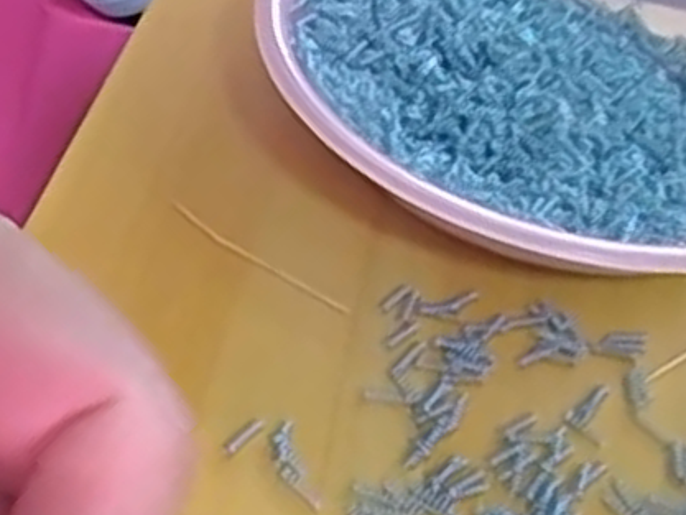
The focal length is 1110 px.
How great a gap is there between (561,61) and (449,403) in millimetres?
136

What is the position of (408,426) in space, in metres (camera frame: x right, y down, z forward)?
(0.016, 0.041, 0.267)

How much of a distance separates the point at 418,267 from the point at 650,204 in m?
0.068

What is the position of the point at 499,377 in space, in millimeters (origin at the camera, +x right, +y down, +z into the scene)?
(39, 30, 284)

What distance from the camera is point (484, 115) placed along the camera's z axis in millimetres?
331

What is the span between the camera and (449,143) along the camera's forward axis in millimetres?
320

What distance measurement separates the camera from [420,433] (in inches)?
10.48

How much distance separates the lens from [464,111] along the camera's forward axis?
0.331 m

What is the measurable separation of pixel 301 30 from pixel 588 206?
0.101 metres

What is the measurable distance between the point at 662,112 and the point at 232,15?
14.7 cm

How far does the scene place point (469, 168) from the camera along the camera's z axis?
311mm

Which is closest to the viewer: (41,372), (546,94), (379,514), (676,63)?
(41,372)

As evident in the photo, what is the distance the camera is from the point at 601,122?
0.336 meters

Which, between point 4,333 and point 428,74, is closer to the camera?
point 4,333

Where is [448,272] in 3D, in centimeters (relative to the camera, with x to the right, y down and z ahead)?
(2.9, 0.4, 31.0)

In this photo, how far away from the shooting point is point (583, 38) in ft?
1.215

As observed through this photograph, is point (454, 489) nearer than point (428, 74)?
Yes

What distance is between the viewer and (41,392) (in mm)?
114

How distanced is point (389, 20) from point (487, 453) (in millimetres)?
150

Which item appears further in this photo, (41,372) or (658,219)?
(658,219)

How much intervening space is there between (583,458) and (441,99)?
0.118 meters

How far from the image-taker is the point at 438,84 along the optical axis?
0.339 metres

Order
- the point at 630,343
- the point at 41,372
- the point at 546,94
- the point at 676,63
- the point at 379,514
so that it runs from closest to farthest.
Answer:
the point at 41,372, the point at 379,514, the point at 630,343, the point at 546,94, the point at 676,63
